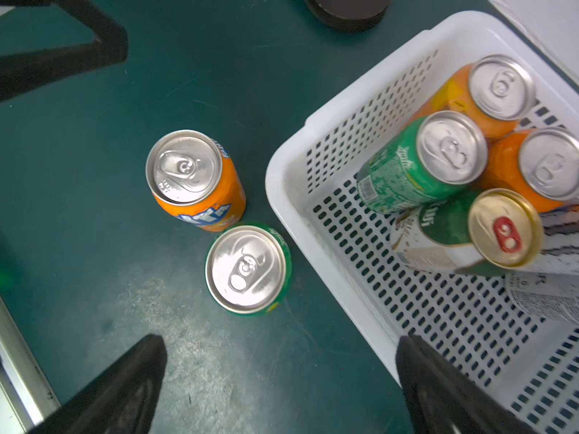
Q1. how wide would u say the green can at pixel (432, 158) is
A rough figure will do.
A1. 0.06m.

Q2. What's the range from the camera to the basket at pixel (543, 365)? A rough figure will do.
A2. 0.26m.

